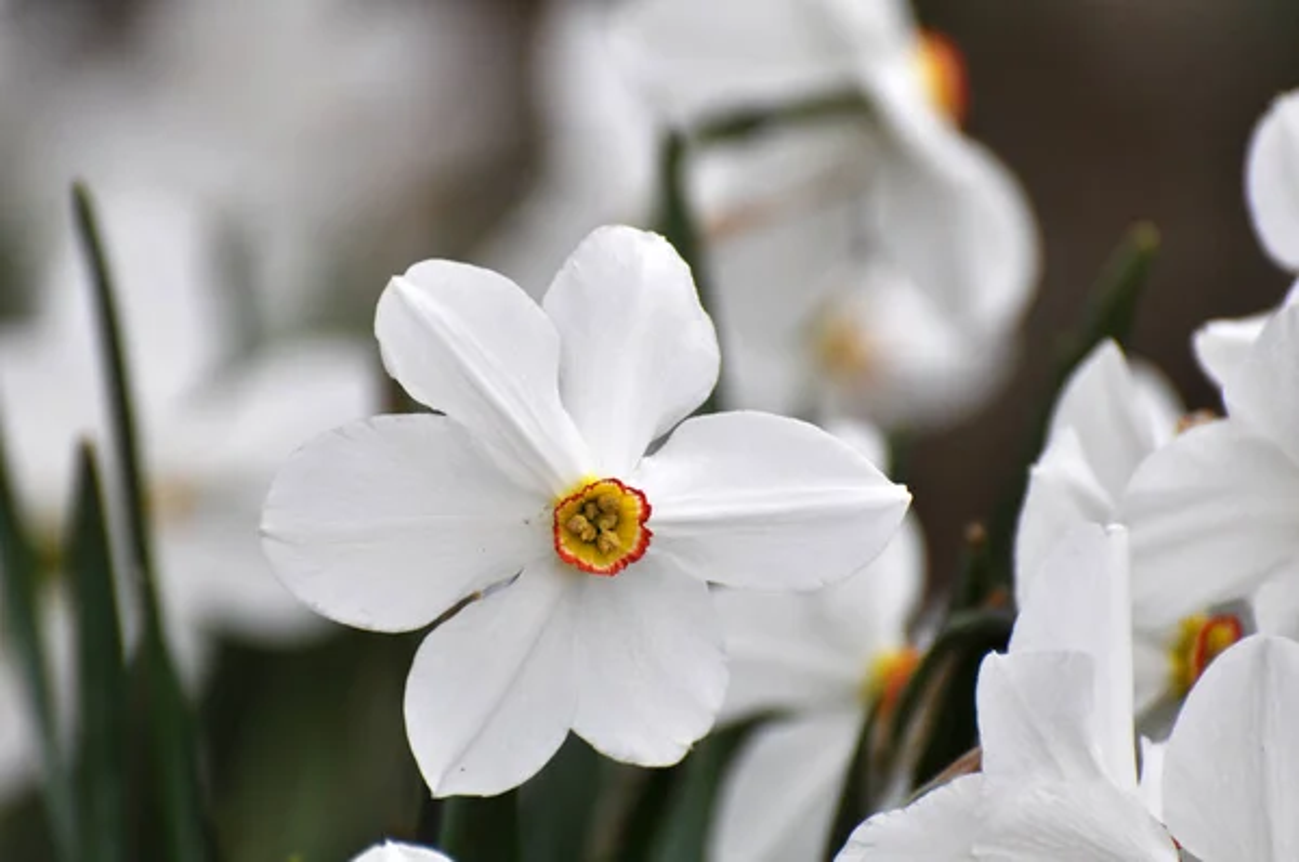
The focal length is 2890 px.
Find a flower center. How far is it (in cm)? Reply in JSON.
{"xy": [602, 527], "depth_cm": 28.8}
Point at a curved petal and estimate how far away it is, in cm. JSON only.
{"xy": [397, 523], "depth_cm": 28.1}
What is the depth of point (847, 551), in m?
0.281
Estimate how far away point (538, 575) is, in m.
0.288
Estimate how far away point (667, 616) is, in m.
0.285
